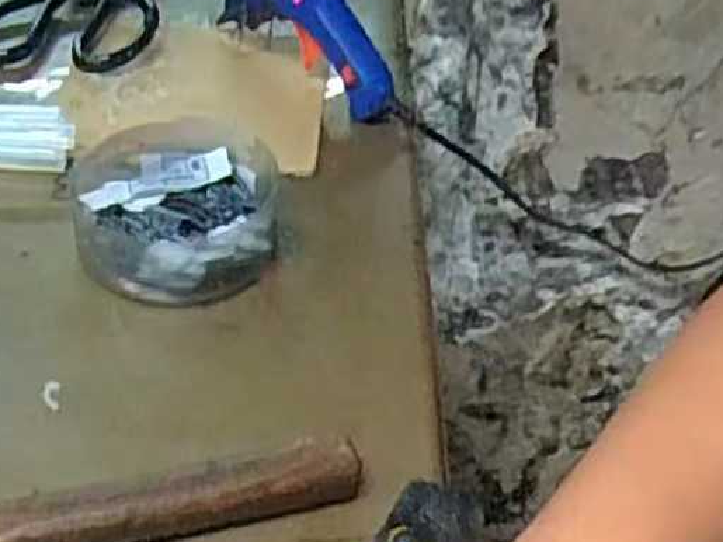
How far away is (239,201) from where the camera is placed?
49.2 centimetres

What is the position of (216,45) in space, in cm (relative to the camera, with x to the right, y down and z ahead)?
(-9.5, -14.6, 65.8)

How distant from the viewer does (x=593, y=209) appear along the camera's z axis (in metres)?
0.64

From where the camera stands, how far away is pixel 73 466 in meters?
0.38

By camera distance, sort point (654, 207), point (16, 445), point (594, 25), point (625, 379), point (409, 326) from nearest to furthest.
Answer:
point (16, 445)
point (409, 326)
point (594, 25)
point (654, 207)
point (625, 379)

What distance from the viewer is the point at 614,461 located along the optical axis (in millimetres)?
339

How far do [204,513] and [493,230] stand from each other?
13.70 inches

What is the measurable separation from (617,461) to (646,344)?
0.38 meters

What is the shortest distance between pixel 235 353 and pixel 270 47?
0.29 meters

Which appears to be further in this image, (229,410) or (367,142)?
(367,142)

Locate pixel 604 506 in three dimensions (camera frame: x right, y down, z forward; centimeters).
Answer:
(7.4, 7.4, 32.5)

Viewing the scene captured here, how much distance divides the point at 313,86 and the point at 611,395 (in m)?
0.31

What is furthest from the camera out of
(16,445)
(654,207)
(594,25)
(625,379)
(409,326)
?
(625,379)

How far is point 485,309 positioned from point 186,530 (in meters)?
0.37

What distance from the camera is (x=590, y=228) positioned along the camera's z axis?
2.112 ft

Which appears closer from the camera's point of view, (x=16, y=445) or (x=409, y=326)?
(x=16, y=445)

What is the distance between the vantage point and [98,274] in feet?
1.50

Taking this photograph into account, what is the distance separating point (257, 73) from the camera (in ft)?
2.07

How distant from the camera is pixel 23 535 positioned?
13.00 inches

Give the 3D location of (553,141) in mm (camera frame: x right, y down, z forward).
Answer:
(107, -73, 605)

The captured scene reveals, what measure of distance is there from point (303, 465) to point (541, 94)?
305 millimetres

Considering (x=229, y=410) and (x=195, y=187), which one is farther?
(x=195, y=187)

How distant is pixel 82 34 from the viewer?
67.4 cm
